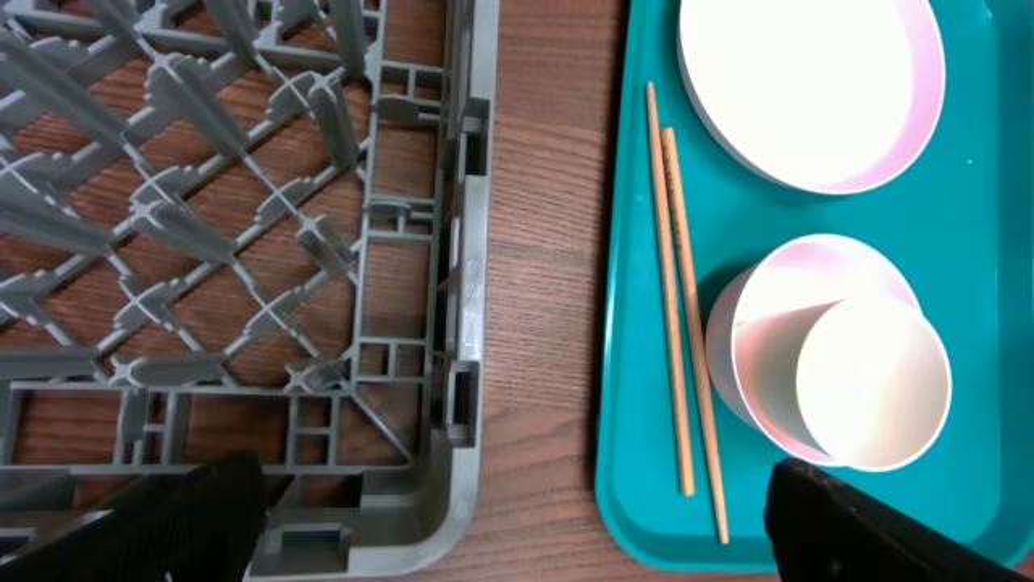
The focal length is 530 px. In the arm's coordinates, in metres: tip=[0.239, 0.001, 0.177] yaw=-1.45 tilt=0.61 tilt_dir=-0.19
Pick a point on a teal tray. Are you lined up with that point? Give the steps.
Teal tray: at (945, 219)
Spot straight below the gripper: (460, 419)
Gap right in the picture ≈ 0.338 m
Gap up in the picture ≈ 0.117 m
Picture right, in the arm's axes = (cos(yaw), sin(yaw)) = (cos(-1.45), sin(-1.45)) = (0.121, -0.993)
Picture up, in the arm's axes = (-sin(yaw), cos(yaw)) = (0.993, 0.121)
Move = gap right × picture right + gap up × picture up = 0.338 × (0.121, -0.993) + 0.117 × (0.993, 0.121) = (0.157, -0.321) m
Goal = tip + move = (0.239, 0.001) + (0.157, -0.321) = (0.396, -0.320) m
Length of the move = √(0.157² + (-0.321)²) = 0.357 m
Lined up (within 0.02 m)? 0.357 ≥ 0.02, so no
